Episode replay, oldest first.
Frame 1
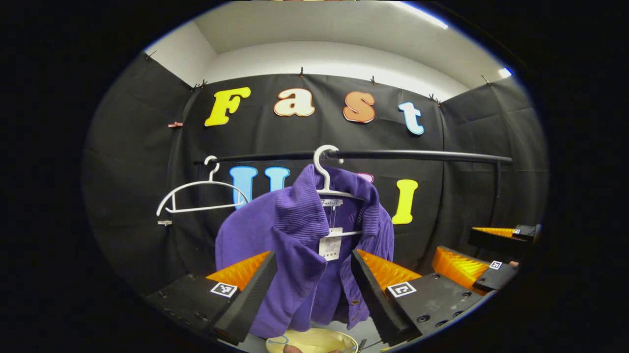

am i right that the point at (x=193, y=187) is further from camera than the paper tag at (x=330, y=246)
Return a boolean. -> True
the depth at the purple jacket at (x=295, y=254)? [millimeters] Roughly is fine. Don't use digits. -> Two hundred thirty-five millimetres
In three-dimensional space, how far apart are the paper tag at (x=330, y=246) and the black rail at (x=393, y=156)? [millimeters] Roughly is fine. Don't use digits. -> Two hundred forty-one millimetres
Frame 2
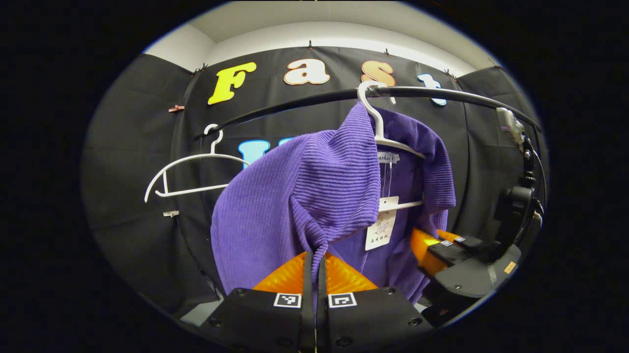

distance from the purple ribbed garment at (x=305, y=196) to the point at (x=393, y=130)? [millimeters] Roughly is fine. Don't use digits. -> One hundred forty-one millimetres
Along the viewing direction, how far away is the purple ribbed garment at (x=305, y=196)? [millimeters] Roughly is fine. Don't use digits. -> One hundred twenty-two millimetres
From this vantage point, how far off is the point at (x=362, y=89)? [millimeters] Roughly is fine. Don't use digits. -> One hundred forty-five millimetres
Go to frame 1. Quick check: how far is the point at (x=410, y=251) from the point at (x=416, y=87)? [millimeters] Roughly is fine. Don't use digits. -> One thousand four hundred twenty-five millimetres
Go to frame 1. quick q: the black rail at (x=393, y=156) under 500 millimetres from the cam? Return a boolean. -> True
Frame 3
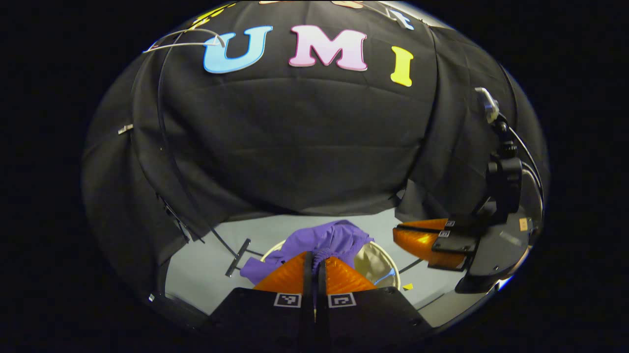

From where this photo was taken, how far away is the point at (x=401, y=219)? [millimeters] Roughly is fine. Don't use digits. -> One thousand eleven millimetres
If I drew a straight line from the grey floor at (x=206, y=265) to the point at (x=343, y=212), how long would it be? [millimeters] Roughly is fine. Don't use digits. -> One thousand ten millimetres
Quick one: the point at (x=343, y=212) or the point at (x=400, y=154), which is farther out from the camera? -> The point at (x=343, y=212)
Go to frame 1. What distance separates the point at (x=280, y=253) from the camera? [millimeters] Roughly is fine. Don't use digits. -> Two hundred thirty-nine millimetres
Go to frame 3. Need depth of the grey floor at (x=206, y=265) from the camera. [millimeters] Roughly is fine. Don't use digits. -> Six hundred sixty-four millimetres
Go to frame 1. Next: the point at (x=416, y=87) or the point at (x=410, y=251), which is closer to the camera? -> The point at (x=410, y=251)
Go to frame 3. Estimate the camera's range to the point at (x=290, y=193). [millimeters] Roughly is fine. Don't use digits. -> Nine hundred six millimetres
